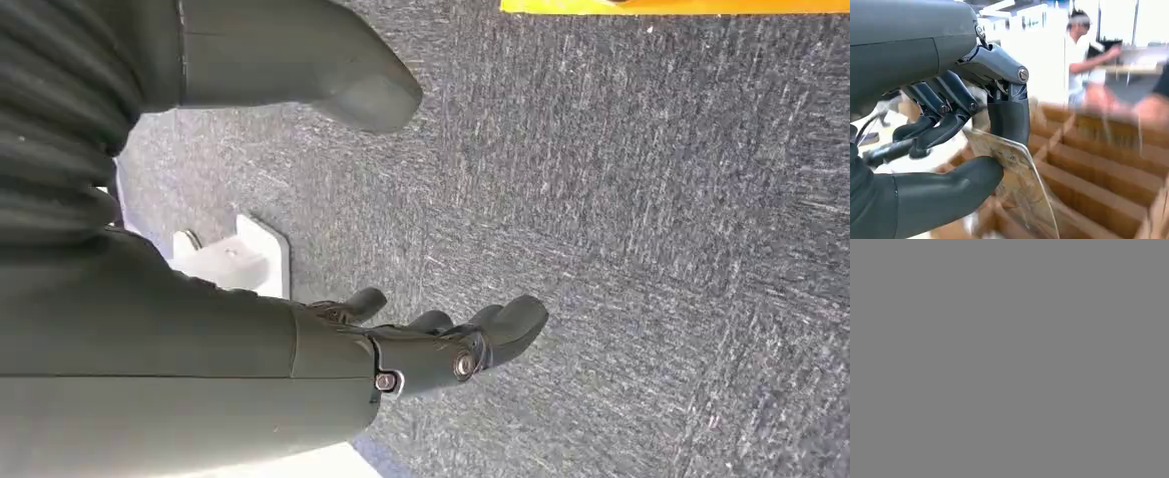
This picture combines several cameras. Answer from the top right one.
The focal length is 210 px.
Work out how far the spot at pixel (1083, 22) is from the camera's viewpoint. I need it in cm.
197.8 cm
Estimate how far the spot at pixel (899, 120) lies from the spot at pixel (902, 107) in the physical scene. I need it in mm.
433 mm
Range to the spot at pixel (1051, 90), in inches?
20.8 in
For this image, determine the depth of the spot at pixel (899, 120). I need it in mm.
378 mm
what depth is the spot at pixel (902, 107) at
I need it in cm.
76.6 cm
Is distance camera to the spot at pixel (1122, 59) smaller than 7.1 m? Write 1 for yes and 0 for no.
1
